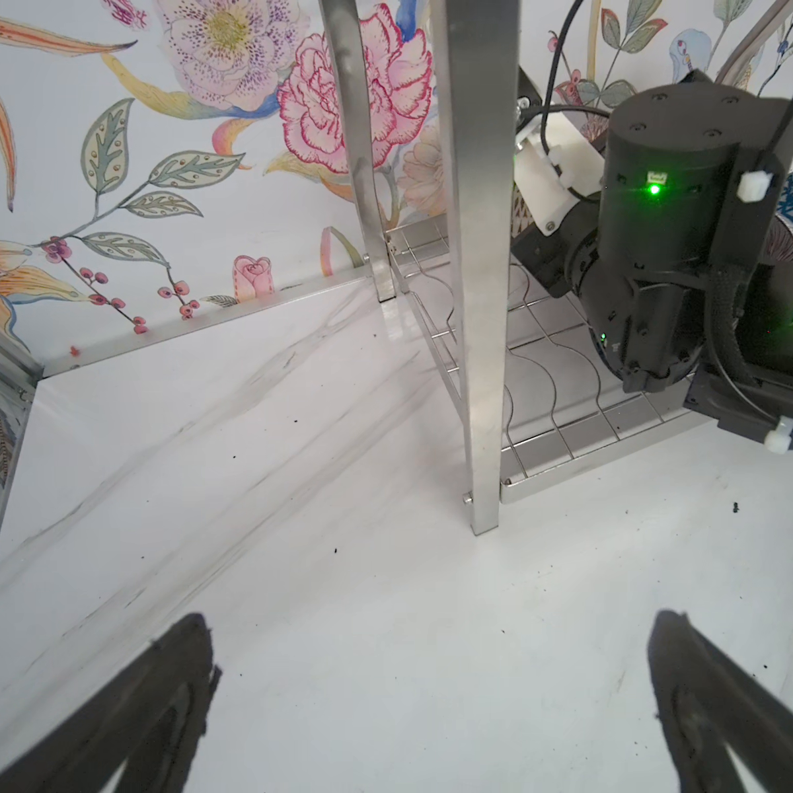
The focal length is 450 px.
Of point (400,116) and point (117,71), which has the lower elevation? Of point (400,116) and point (117,71), point (400,116) is lower.
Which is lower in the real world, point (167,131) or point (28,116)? The one that's lower is point (167,131).
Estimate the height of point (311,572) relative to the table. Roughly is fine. Relative to the table, the height of point (311,572) is 0 cm.
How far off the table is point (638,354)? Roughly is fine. Relative to the table, the height of point (638,354) is 15 cm.
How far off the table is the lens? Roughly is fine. The lens's height over the table is 35 cm.
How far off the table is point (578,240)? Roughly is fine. Relative to the table, the height of point (578,240) is 16 cm.
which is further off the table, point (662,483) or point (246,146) Of point (662,483) and point (246,146), point (246,146) is higher.
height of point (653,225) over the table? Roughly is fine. Relative to the table, the height of point (653,225) is 22 cm.
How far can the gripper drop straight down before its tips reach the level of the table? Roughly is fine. The tool tip's height over the table is 24 cm.
